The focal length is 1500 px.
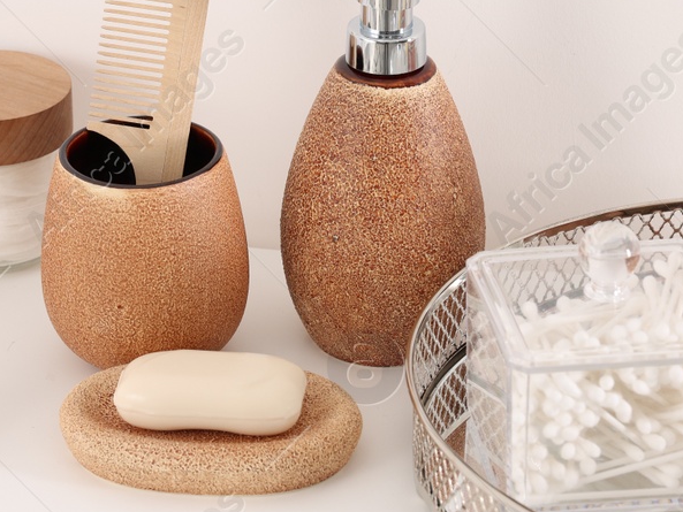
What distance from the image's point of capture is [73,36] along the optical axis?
810mm

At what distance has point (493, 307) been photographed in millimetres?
607

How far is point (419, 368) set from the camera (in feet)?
2.26

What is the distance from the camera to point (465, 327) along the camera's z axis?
708 millimetres

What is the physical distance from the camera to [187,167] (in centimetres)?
72

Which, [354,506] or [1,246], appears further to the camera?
[1,246]

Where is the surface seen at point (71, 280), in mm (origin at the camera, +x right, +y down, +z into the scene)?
(-125, 12, 693)

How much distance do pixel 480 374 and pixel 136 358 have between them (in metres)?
0.16

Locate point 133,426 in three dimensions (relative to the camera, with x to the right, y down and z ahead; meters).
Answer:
(-0.09, 0.08, 0.67)

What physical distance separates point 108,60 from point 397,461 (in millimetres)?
228

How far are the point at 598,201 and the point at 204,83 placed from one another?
22 centimetres

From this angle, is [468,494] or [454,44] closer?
[468,494]

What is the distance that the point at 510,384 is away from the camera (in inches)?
23.2

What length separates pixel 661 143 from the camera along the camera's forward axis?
80cm

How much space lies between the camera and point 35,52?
82 centimetres

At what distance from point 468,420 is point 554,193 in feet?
0.65

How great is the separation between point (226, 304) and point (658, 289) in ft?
0.66

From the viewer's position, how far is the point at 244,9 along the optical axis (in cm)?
79

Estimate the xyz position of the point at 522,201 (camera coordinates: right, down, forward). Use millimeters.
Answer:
(96, -30, 827)

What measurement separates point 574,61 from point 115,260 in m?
0.26
